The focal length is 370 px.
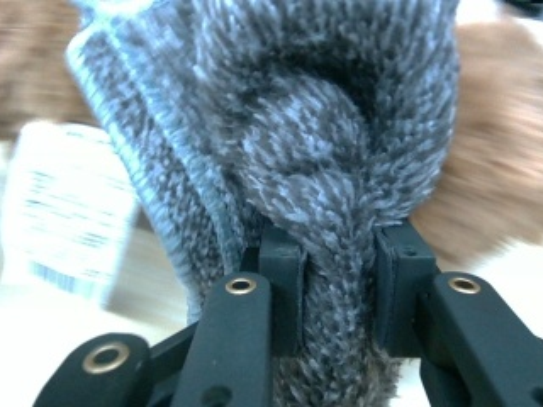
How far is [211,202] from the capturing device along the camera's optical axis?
9.5 cm

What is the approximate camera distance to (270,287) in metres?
0.071

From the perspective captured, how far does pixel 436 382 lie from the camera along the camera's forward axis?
0.208 ft

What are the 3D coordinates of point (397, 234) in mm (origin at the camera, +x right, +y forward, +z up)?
(28, 80, -7)

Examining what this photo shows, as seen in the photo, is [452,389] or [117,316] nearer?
[452,389]

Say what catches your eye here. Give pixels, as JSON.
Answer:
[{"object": "small white tag", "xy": [67, 212]}]

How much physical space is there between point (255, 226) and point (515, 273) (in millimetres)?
169

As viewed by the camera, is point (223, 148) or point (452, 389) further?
point (223, 148)

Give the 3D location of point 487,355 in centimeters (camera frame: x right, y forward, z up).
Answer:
(3.1, 5.0, -2.2)

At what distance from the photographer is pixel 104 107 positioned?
93 mm

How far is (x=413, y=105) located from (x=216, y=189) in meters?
0.050

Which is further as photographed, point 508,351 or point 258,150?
point 258,150

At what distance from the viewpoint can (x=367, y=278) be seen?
0.082 meters

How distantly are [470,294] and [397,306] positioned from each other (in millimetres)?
15

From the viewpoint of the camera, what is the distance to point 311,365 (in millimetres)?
82

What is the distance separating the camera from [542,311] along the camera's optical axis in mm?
177

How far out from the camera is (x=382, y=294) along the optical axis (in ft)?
0.254

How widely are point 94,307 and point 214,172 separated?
0.115m
